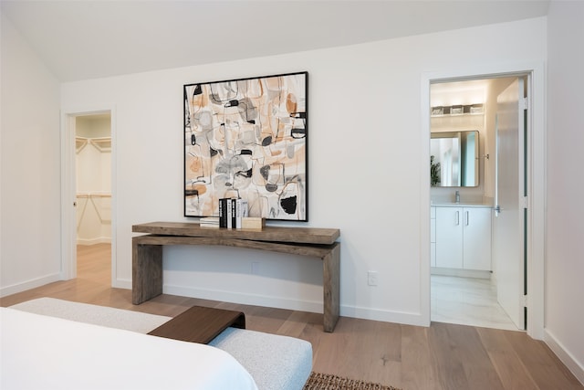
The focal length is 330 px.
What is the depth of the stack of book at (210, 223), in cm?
292.4
